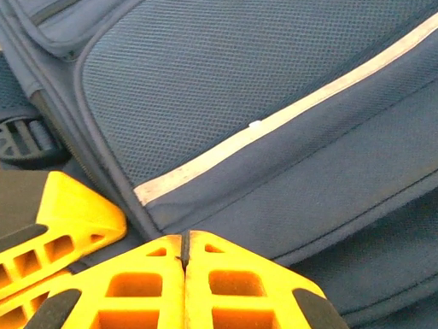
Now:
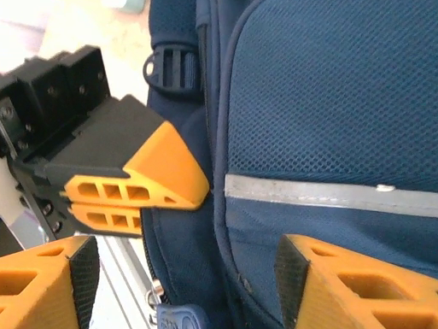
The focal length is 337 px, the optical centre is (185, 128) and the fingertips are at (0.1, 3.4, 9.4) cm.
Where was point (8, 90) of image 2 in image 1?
out of view
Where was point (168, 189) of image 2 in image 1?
[92, 222]
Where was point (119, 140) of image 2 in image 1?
[10, 205]
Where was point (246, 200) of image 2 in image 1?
[165, 194]
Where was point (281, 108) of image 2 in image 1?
[151, 117]
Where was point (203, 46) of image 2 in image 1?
[46, 109]
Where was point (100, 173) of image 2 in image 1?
[9, 243]
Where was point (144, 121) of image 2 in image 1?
[28, 179]
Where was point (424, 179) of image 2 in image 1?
[270, 109]
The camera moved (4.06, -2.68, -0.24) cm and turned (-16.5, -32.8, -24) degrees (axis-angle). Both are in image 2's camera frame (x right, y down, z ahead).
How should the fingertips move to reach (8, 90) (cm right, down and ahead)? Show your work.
Match in image 1: out of view, so can't triangulate
Estimated depth ≈ 14.6 cm
Right of the camera = (x - centre x) * depth / focal length = (8 - 185) * 14.6 / 337 = -7.7 cm
Down from the camera = (y - centre y) * depth / focal length = (90 - 128) * 14.6 / 337 = -1.6 cm
From the fingertips = (right, down, depth) - fingertips = (-7.7, -1.6, 14.6) - (0.1, 3.4, 9.4) = (-7.8, -5.0, 5.2) cm
Between the fingers? no
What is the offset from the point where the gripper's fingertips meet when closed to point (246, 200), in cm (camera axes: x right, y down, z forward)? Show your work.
Match in image 1: (165, 194)
Lens distortion: small
Corrected for the turn = (165, 194) rotated by (16.5, 32.8, 24) degrees = (361, 127)
Disparity in x = 361 - 246 = 115 px
Pixels from centre = 361 - 185 = 176 px
Depth = (focal length * move right - pixels from centre * move ahead) / disparity = (337 * 4.06 - 176 * (-0.24)) / 115 = (1368.22 - (-42.24)) / 115 = 1410.46 / 115 = 12.3 cm
Right of the camera = (x - centre x) * depth / focal length = (246 - 185) * 12.3 / 337 = 2.2 cm
Down from the camera = (y - centre y) * depth / focal length = (200 - 128) * 12.3 / 337 = 2.6 cm
From the fingertips = (right, down, depth) - fingertips = (2.2, 2.6, 12.3) - (0.1, 3.4, 9.4) = (2.1, -0.8, 2.9) cm
Between the fingers? no
